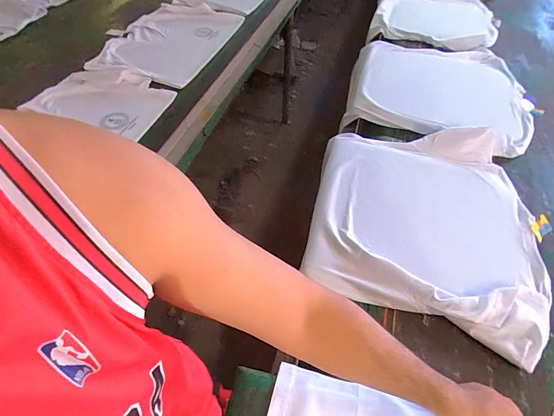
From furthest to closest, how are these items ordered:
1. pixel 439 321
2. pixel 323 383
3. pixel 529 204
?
1. pixel 529 204
2. pixel 439 321
3. pixel 323 383

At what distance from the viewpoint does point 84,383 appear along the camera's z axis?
0.673 feet

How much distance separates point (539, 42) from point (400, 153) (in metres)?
0.90

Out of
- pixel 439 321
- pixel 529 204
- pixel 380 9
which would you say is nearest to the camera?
pixel 439 321

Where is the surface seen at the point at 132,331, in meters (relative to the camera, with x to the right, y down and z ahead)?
(-0.099, 0.085, 0.235)

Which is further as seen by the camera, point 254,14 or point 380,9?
point 380,9

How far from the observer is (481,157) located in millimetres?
839

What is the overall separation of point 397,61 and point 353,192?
24.44 inches

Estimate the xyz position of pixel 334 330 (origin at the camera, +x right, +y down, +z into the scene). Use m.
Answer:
(0.064, 0.135, 0.374)

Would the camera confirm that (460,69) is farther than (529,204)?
Yes

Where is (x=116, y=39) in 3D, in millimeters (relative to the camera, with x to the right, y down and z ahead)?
(-526, -555, 1130)

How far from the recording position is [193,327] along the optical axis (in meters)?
0.64

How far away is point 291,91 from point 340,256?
75.35 inches

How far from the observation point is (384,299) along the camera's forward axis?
0.61 m

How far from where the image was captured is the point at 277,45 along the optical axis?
2529mm

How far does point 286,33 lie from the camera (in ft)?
5.89

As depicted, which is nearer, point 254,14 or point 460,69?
point 460,69

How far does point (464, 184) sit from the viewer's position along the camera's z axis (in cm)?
76.1

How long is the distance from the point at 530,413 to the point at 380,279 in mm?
290

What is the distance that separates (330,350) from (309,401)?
15.5cm

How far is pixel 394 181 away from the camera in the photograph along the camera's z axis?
30.20 inches

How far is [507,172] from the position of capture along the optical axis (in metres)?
0.84

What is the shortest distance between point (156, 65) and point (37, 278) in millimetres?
1039
